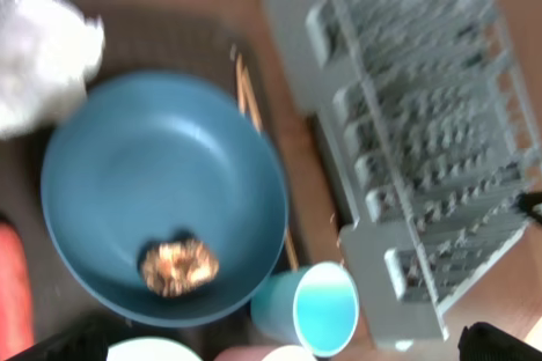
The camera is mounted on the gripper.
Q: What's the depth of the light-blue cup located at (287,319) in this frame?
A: 0.31 m
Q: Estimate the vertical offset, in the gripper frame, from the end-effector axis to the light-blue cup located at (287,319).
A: down: 0.15 m
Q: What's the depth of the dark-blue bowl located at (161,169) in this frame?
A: 0.34 m
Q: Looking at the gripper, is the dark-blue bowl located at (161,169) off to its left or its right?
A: left
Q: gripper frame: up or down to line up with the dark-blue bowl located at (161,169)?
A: down
